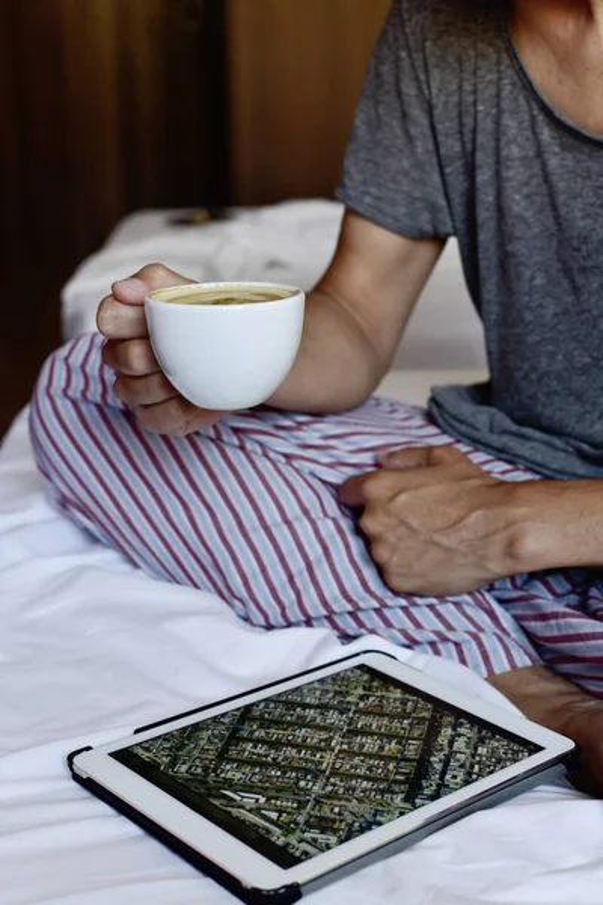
Prompt: How far from the camera would you say the tablet at column 318, row 771 is? Measure in mm. No need to be exact. Leave out the unit.
Response: 1087

Prompt: Tell me how far into the scene the white ceramic mug at column 225, row 343 sits, measured from the camera. Measure in mm. No need to be exact. Leave out the unit.
Response: 1111

Prompt: Say the depth of the surface at column 490, row 29. Measure in mm. No need to be exact. Leave out the unit.
Response: 1484

Prompt: How far does the surface at column 382, row 688 lie from the point of view of this shot? Measure in mm. No need to be exact. Leave out the unit.
Response: 1196

Prompt: How far does the camera sit from the surface at column 570, row 171? Measure in mm. No need to be exact. Leave out the unit.
Response: 1412

Prompt: Estimate the camera's range to the surface at column 125, row 756. Measure in mm. No need to be exact. Leave out the unit.
Response: 1107

Prompt: What distance separates the white ceramic mug at column 225, row 343 from the tablet at column 318, row 771? Measure in mm. No need to be exact. Leave out the unit.
Response: 257

